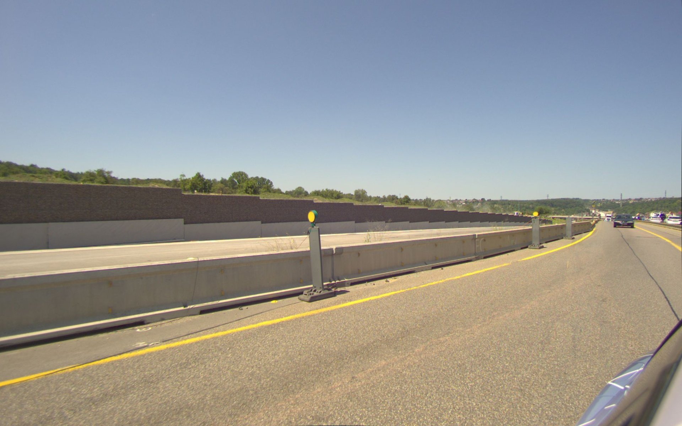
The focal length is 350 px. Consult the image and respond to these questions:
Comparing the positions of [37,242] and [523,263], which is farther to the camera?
[37,242]

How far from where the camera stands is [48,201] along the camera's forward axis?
2765 centimetres

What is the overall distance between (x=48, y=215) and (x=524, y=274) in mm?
33249

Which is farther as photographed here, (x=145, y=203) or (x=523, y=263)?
(x=145, y=203)

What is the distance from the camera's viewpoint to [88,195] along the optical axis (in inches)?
1171

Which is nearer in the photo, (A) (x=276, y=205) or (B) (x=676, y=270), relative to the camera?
(B) (x=676, y=270)

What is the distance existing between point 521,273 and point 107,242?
3288cm

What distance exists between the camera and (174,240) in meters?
35.0

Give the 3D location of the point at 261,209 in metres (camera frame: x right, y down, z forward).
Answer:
(-9.37, 0.13, 44.07)

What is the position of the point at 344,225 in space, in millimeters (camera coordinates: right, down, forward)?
(1270, 2643, 56896)

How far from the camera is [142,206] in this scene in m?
33.1

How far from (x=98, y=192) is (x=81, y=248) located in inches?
261

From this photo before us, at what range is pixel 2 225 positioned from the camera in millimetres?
25374

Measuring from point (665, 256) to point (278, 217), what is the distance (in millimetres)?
39256

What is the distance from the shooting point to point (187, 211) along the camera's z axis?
120 feet

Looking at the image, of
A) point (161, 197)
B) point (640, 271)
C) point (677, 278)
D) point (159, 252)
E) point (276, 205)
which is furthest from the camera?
point (276, 205)

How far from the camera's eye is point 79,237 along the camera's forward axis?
2895cm

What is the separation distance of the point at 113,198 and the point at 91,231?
10.8 feet

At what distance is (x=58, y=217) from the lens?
92.3 ft

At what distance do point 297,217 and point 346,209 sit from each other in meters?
11.2

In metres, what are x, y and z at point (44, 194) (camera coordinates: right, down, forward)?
(-22.71, -1.12, 27.46)

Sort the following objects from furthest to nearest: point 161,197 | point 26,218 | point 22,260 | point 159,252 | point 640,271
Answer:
point 161,197 > point 26,218 > point 159,252 > point 22,260 > point 640,271

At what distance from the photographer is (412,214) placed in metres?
76.5
